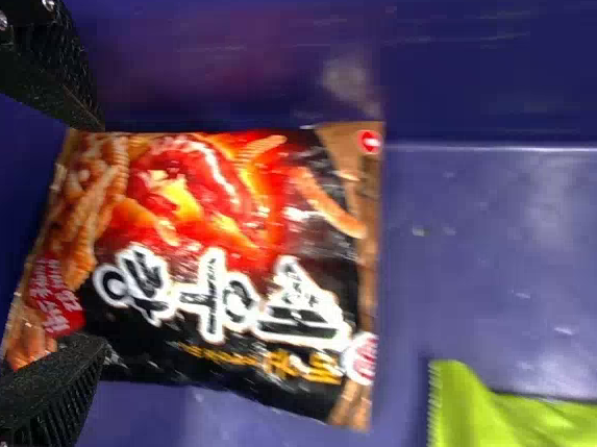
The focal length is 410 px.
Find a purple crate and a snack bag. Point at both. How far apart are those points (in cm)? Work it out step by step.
Purple crate: at (502, 268), depth: about 22.7 cm
Snack bag: at (231, 204), depth: about 21.7 cm
Difference across the image: about 15.3 cm
Depth difference = 22.7 - 21.7 = 1.0 cm
Distance = sqrt(difference across the image^2 + depth difference^2) = sqrt(15.3^2 + 1.0^2) = 15.3 cm
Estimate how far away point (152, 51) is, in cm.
19.8
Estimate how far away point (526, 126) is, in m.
0.23
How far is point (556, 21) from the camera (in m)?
0.16
